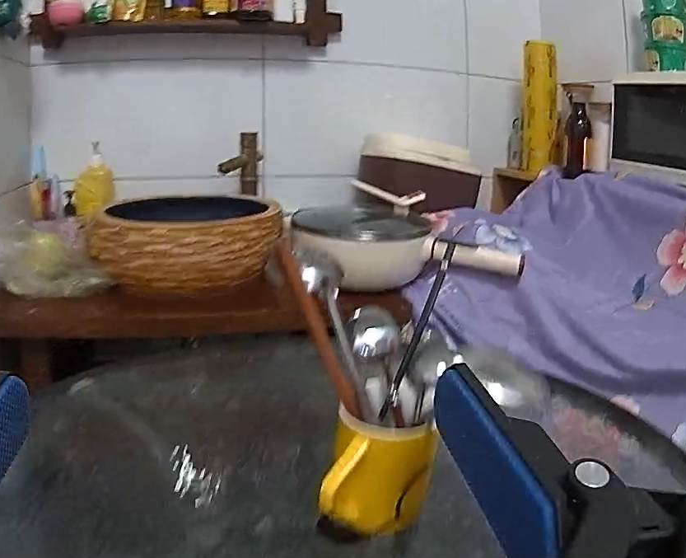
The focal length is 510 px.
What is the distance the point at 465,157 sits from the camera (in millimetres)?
1197

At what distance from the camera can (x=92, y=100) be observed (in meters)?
1.053

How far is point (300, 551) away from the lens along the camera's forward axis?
1.168 feet

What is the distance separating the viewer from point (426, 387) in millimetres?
413

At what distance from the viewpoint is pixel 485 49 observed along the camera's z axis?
1.342 meters

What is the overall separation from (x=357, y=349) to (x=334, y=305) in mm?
44

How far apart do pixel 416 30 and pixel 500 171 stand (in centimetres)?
47.0

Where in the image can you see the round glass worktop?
(152, 536)

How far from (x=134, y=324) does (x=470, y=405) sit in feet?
2.526

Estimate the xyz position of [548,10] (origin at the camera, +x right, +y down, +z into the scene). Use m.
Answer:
(0.686, -0.792, 1.325)

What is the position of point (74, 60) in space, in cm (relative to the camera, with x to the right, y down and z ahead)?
(-63.3, -52.6, 100.9)

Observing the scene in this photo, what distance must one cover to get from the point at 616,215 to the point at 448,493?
0.820 meters

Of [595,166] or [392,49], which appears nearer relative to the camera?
[595,166]

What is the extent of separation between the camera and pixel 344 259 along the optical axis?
0.899 metres

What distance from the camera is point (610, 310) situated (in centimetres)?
85.0

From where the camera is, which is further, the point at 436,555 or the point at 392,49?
the point at 392,49

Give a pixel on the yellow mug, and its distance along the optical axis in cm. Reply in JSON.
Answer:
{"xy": [378, 476], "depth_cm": 36.0}

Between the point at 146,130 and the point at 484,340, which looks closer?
the point at 484,340

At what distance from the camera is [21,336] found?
74.0cm
